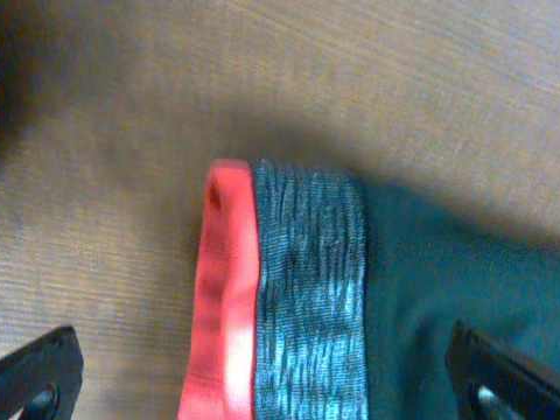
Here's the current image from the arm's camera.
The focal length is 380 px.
Which has the lower depth value, the spot at pixel <48, 90> or the spot at pixel <445, 19>?
Answer: It looks like the spot at pixel <48, 90> is nearer.
Which has the lower depth value, the spot at pixel <56, 369> or the spot at pixel <175, 181>?
Answer: It looks like the spot at pixel <56, 369> is nearer.
Which has the lower depth value, the spot at pixel <153, 380> or the spot at pixel <559, 222>?
Answer: It looks like the spot at pixel <153, 380> is nearer.
the camera and the spot at pixel <104, 379> less than 5.7 cm apart? Reply YES or NO.
Answer: NO
Please give distance of the spot at pixel <153, 380> from the spot at pixel <175, 181>.
Answer: I get 7.5 cm.
